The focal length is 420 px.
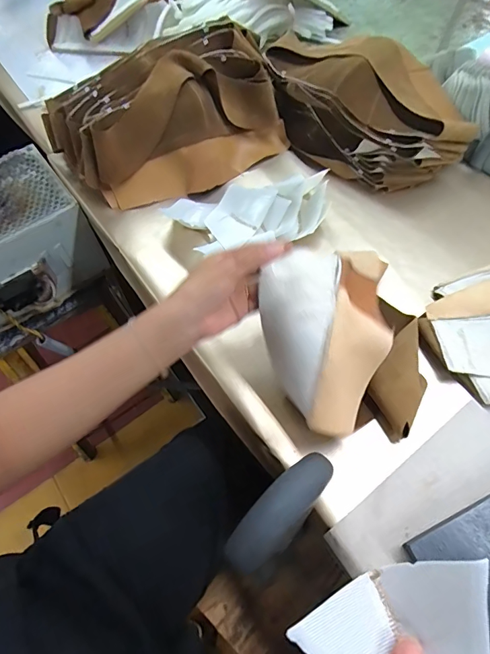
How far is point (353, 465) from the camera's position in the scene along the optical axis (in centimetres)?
44.4

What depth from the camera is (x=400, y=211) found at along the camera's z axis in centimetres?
61.6

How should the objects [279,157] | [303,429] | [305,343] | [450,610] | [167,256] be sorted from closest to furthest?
[450,610] < [305,343] < [303,429] < [167,256] < [279,157]

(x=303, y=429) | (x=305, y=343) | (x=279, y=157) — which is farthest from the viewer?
(x=279, y=157)

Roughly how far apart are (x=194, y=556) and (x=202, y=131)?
58.9 centimetres

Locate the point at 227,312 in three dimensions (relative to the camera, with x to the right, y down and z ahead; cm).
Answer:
(-1.7, -1.5, 41.0)

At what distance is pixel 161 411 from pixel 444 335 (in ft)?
3.098

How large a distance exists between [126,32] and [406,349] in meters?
0.850

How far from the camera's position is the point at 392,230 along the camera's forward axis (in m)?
0.594

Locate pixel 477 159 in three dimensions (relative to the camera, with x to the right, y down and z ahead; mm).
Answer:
(351, -253, 630)

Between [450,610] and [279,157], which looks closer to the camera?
[450,610]

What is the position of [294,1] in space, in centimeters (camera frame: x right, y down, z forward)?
(9.7, -64.0, 80.4)

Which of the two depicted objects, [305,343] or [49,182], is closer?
[305,343]

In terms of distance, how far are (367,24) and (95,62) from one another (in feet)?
1.929

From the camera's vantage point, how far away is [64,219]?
25.74 inches

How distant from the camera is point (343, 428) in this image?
42.5cm

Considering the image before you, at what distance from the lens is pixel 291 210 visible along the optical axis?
555 mm

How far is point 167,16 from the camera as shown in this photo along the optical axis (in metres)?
0.782

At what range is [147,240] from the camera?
1.955 feet

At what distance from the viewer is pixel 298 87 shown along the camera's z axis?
626 millimetres

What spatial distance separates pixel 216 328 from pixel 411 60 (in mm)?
490

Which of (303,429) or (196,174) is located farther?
(196,174)

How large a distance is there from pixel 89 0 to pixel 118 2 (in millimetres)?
75
